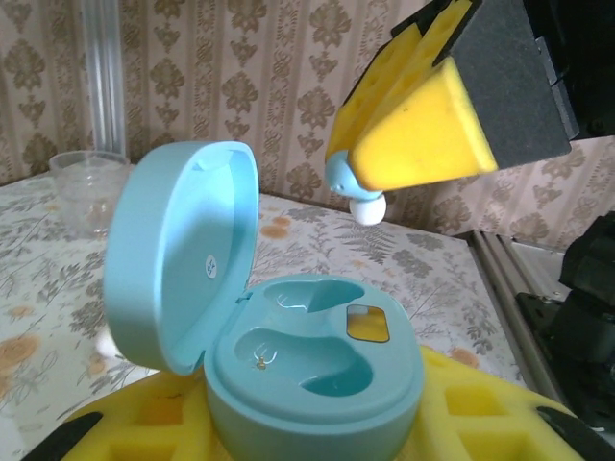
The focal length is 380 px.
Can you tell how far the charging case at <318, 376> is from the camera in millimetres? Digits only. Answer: 69
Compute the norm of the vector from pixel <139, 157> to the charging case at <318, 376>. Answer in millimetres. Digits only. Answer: 799
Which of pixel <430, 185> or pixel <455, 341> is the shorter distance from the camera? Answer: pixel <455, 341>
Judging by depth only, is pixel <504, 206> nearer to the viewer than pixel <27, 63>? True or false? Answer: False
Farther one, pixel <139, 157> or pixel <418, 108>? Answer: pixel <139, 157>
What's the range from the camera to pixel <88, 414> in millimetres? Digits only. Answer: 61
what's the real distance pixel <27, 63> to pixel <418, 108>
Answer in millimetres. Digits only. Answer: 678
